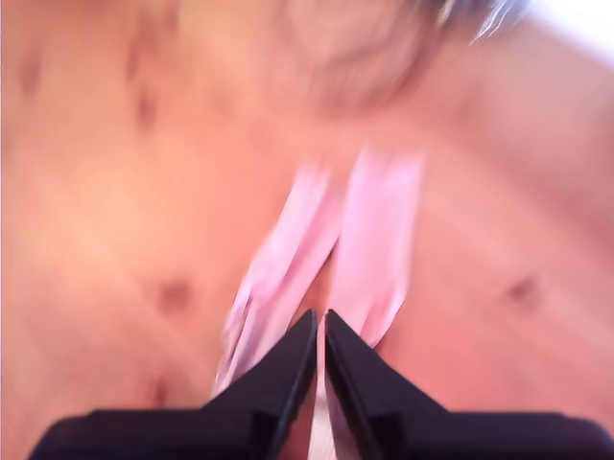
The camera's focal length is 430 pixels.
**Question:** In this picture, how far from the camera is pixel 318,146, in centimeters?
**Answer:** 47.2

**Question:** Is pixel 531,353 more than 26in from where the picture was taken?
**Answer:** no

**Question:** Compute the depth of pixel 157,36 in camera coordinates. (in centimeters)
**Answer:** 54.2

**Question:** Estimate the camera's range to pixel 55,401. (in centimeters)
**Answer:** 37.0

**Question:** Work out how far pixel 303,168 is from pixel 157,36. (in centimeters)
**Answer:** 26.6

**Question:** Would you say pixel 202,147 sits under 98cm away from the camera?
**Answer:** yes

